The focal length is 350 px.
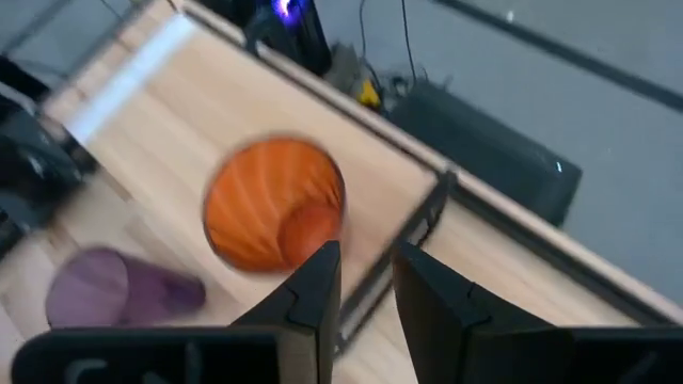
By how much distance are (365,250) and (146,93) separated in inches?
12.47

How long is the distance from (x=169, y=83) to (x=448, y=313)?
42.9cm

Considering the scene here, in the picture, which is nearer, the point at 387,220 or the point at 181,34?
the point at 387,220

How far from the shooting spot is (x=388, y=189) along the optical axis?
0.316 m

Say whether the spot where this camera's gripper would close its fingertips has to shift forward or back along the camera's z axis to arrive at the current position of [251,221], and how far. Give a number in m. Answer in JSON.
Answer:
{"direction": "forward", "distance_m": 0.122}

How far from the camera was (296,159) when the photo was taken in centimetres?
23.5

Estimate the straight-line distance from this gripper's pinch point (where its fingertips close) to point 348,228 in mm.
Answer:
204

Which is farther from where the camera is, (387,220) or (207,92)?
(207,92)

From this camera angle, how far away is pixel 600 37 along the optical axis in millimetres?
1465

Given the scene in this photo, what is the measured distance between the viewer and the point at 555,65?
1.459 metres

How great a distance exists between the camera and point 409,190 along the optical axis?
0.311 meters

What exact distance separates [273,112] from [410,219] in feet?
0.614

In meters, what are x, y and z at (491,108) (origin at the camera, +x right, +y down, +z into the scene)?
(0.644, -0.359, 1.441)

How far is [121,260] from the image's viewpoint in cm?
32.9

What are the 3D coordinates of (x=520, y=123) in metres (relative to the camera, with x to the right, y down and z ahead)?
(0.744, -0.288, 1.399)

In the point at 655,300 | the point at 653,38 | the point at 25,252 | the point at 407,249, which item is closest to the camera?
the point at 407,249

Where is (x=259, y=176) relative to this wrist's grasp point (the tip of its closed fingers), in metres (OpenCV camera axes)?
(-0.064, -0.030, 0.127)

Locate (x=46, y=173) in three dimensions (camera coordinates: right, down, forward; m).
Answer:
(-0.452, -0.031, 0.528)

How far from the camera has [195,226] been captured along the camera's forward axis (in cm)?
33.7

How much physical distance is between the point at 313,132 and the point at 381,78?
1.339m

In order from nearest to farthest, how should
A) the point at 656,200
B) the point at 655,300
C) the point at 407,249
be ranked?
the point at 407,249
the point at 655,300
the point at 656,200

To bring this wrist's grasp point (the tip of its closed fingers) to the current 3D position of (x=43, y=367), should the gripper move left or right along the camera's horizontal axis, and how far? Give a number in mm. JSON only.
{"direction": "left", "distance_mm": 40}

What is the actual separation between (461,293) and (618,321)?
17.18 inches

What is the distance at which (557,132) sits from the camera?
53.62 inches

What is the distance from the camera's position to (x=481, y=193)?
0.422 m

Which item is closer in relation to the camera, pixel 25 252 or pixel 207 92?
pixel 207 92

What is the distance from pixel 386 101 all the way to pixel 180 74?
1220mm
